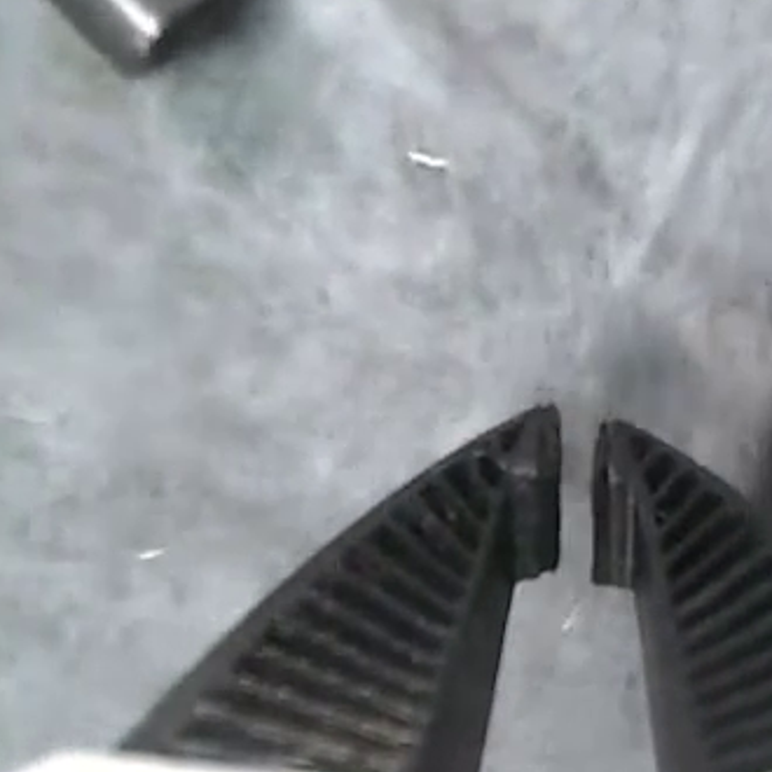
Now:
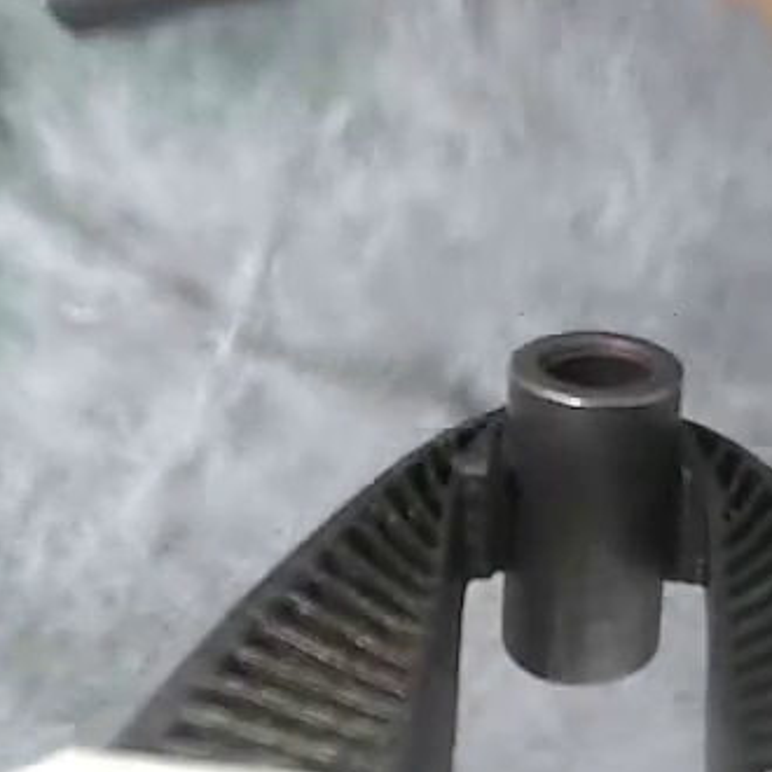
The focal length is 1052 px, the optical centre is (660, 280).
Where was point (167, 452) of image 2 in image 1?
[508, 365]
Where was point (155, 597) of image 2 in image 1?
hidden
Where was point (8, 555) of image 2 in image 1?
[282, 449]
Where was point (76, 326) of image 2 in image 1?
[414, 171]
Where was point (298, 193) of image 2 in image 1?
[768, 41]
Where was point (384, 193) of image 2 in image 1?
out of view
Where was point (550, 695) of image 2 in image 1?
out of view
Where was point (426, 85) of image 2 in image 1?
out of view
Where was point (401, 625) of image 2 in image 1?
on the gripper
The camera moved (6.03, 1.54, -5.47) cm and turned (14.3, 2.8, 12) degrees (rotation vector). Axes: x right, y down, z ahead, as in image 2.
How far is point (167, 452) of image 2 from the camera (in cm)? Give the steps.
Same point in image 1: (508, 365)
Lens distortion: small
Corrected for the turn = (508, 365) rotated by (-14.3, -2.8, -12) degrees = (496, 679)
Disparity in x = 496 - 167 = 329 px
Pixels from centre = 496 - 660 = -164 px
Depth = (focal length × move right - pixels from centre × move ahead) / disparity = (1052 × 6.03 - (-164) × (-5.47)) / 329 = (6343.56 - 897.08) / 329 = 5446.48 / 329 = 16.6 cm
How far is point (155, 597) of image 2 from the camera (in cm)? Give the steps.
Same point in image 1: hidden, so can't triangulate
Depth ≈ 16.9 cm
